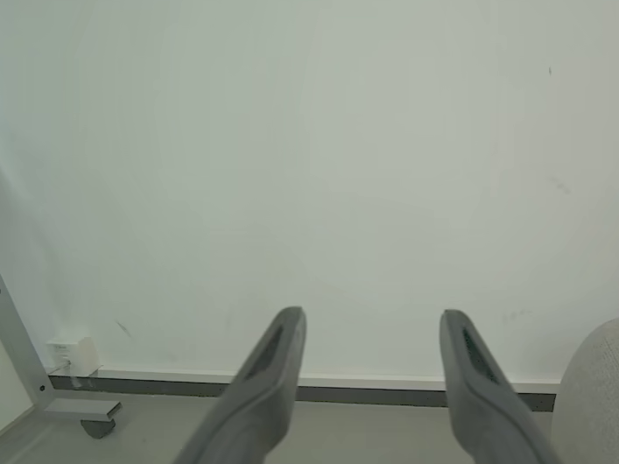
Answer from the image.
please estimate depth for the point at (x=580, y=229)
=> around 622 millimeters
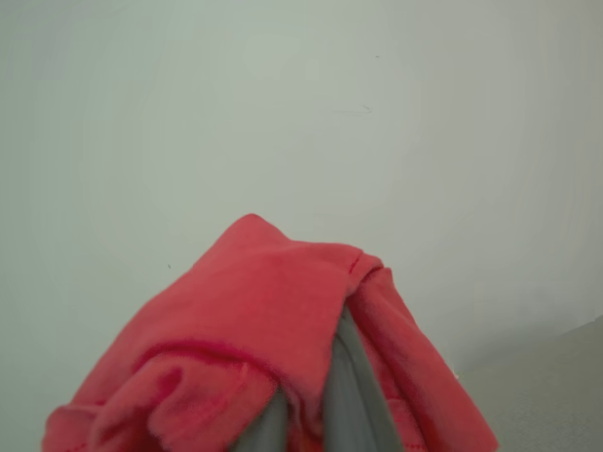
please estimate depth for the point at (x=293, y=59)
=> around 568 millimeters
